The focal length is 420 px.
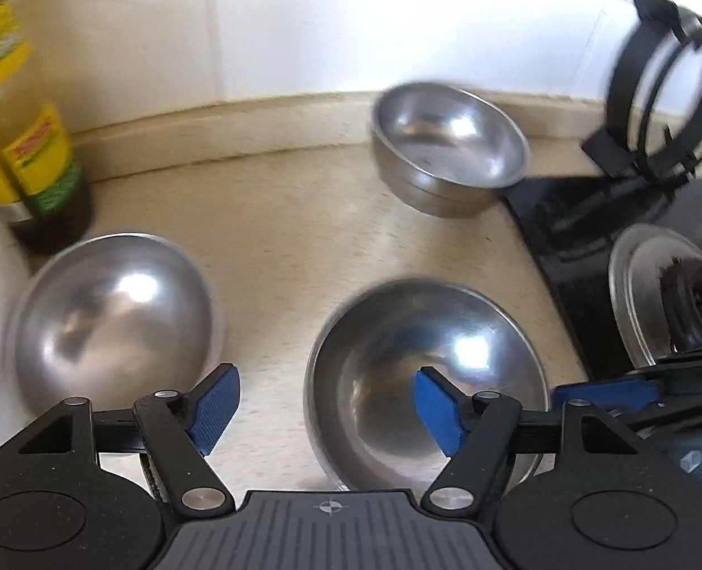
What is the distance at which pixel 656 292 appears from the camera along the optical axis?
27.6 centimetres

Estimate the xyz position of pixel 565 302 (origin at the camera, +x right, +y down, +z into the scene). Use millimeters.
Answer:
(152, 13, 270)

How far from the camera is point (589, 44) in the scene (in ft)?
0.977

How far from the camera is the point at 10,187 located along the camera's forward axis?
18.6 centimetres

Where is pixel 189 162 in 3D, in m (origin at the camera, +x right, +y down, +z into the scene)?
(-0.126, -0.096, 0.302)

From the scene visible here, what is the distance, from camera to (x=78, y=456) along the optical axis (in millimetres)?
62

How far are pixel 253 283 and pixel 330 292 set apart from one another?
48mm

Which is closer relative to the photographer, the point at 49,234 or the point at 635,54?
the point at 49,234

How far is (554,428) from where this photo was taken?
0.283 feet

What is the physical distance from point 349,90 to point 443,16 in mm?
95

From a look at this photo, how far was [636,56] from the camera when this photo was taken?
26.3 centimetres

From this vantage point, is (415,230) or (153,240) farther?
(415,230)

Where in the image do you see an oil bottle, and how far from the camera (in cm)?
[22,162], 18.0 cm

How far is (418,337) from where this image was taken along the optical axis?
0.202 meters

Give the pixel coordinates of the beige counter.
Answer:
(286,235)

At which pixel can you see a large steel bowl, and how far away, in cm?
[472,347], 20.1 cm

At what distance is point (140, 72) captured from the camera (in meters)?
0.239

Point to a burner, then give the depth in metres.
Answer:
(685,297), 0.252 metres

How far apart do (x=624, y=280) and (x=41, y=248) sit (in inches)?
17.14

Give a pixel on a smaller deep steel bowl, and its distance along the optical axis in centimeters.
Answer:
[449,150], 30.7 centimeters

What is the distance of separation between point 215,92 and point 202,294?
170 millimetres

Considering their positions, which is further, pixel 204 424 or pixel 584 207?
pixel 584 207

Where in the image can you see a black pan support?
(669, 83)
